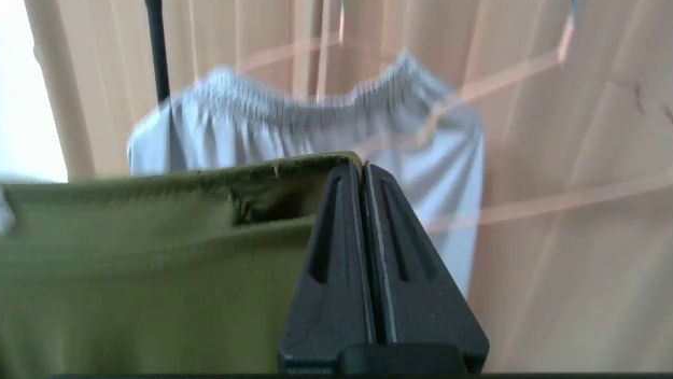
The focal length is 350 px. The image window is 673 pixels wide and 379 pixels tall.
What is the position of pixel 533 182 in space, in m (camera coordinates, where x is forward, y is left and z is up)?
(0.525, -0.296, 0.010)

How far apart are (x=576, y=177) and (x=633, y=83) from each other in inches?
5.26

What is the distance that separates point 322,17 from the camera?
1.905 ft

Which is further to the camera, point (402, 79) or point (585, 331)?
point (585, 331)

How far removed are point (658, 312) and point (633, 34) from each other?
391 millimetres

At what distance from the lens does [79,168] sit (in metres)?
1.134

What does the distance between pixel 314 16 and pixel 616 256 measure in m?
0.594

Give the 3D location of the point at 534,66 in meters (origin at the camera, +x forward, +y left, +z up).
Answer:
(0.469, -0.267, 0.166)

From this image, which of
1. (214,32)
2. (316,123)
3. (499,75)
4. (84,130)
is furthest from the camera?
(84,130)

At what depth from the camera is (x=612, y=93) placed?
442 millimetres

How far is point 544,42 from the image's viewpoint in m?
0.455

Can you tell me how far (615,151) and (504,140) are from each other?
13.5cm

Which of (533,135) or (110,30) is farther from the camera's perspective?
(110,30)

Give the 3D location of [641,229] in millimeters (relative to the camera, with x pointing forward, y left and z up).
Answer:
(482, -422, -56)

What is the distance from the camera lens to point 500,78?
19.28 inches

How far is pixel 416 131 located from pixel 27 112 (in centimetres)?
136.2

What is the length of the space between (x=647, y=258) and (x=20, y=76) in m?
1.620

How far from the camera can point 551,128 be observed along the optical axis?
0.489 m

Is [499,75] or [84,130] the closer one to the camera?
[499,75]

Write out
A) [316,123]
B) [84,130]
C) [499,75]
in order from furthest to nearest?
[84,130], [499,75], [316,123]

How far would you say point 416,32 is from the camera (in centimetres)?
51.6

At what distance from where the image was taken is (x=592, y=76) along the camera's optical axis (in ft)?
1.460

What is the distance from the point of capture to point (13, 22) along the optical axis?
99.7cm
